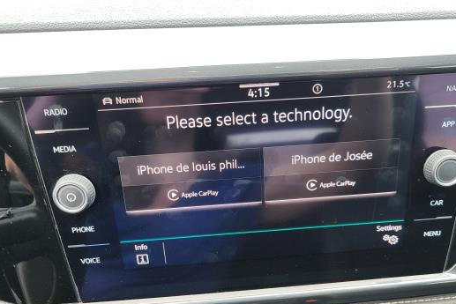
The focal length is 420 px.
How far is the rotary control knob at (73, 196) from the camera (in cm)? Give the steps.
Edge pixels: (52, 193), (95, 193)
Physical size ≈ 2.4 cm
Size in the image = 95 - 52 = 43 px
Distance = focal length * physical size / size in the image = 420 * 2.4 / 43 = 23.4 cm
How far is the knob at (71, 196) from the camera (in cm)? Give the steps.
Edge pixels: (52, 193), (96, 193)
Physical size ≈ 2.4 cm
Size in the image = 96 - 52 = 44 px
Distance = focal length * physical size / size in the image = 420 * 2.4 / 44 = 22.9 cm
